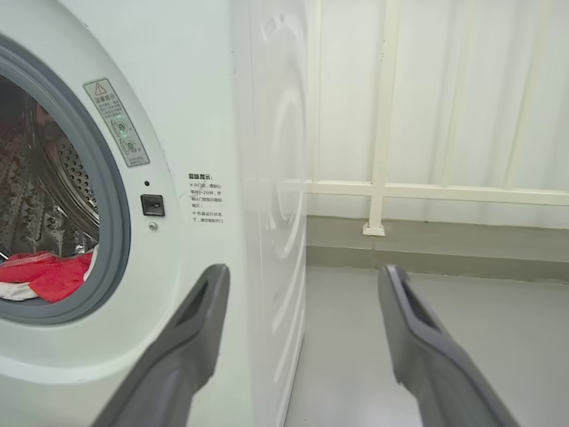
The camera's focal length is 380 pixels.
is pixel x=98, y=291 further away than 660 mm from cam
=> Nope.
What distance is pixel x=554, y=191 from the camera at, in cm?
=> 104.7
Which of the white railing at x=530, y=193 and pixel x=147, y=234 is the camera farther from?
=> white railing at x=530, y=193
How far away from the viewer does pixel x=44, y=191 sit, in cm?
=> 72.1
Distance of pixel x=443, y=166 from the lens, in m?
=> 1.088
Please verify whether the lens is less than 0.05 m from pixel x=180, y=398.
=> Nope.
